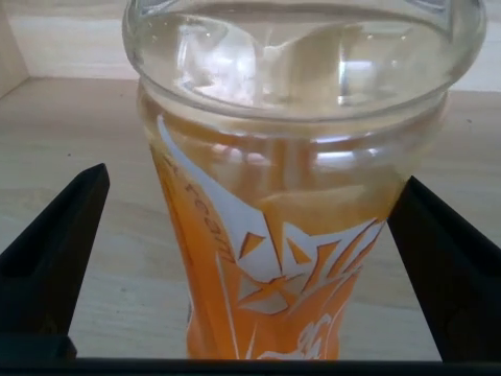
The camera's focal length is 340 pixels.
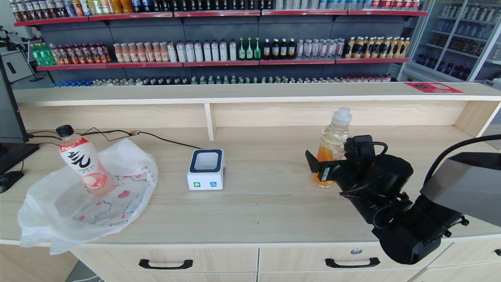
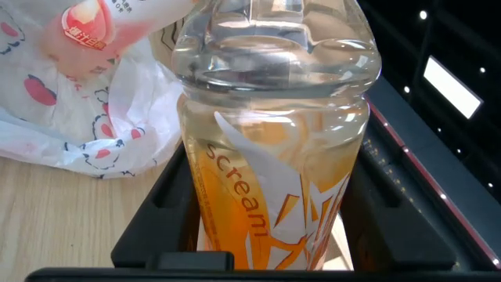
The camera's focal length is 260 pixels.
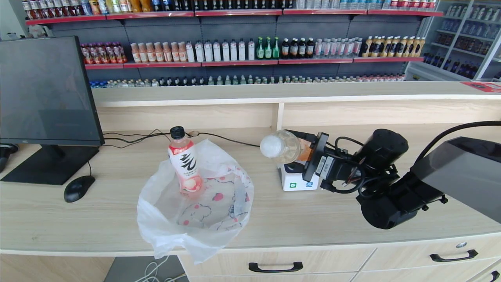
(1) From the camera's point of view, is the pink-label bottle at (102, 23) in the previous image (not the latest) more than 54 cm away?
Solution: Nope.
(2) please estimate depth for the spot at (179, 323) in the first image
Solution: The picture puts the spot at (179, 323) in the first image at a depth of 18.6 cm.
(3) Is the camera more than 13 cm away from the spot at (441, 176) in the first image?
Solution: Yep.
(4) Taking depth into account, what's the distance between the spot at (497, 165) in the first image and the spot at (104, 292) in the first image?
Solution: The estimated distance from the spot at (104, 292) in the first image to the spot at (497, 165) in the first image is 32.4 cm.
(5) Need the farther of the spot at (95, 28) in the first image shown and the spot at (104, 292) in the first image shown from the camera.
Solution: Of the spot at (95, 28) in the first image shown and the spot at (104, 292) in the first image shown, the one farther from the camera is the spot at (95, 28) in the first image shown.
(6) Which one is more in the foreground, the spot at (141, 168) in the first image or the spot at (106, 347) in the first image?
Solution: In the depth comparison of the spot at (141, 168) in the first image and the spot at (106, 347) in the first image, the closer one is the spot at (106, 347) in the first image.
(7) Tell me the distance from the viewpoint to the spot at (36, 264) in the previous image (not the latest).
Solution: The estimated depth of the spot at (36, 264) in the previous image (not the latest) from the camera is 14.5 cm.
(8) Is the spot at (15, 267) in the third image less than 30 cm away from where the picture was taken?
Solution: Yep.
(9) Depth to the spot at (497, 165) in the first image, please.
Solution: Looking through the camera, the spot at (497, 165) in the first image is about 30.5 cm away.
